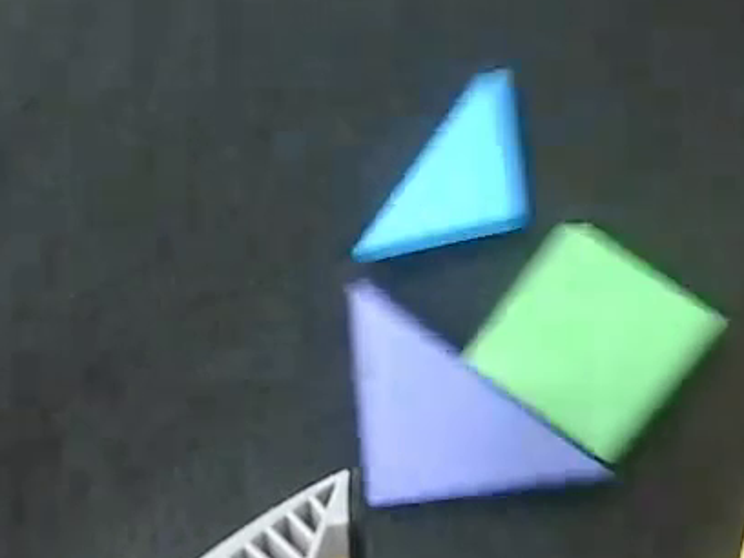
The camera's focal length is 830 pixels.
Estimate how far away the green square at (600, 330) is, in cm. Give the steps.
Actual span ≈ 3.6 cm
Edge pixels: (538, 415), (649, 265)
Span in the image = √((649 − 538)² + (415 − 265)²) = 187 px
Distance from the camera = focal length × actual span / span in the image = 830 × 3.6 / 187 = 16.0 cm
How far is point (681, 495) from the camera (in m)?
0.161
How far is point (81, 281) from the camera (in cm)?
19.8
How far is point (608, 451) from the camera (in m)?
0.156
